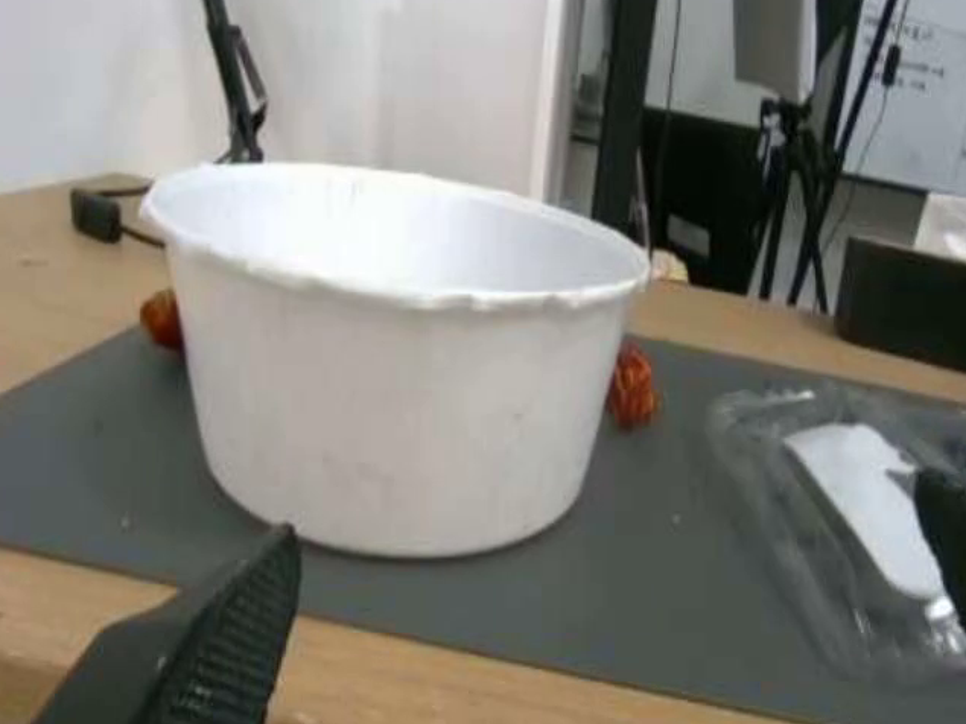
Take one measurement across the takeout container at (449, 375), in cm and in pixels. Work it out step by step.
True span: about 17.5 cm
Endpoints: (184, 323), (601, 406)
Apparent span = sqrt((601 - 184)^2 + (406 - 323)^2) = 425 px
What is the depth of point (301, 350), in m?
0.264
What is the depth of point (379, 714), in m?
0.242
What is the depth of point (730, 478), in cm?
41.1
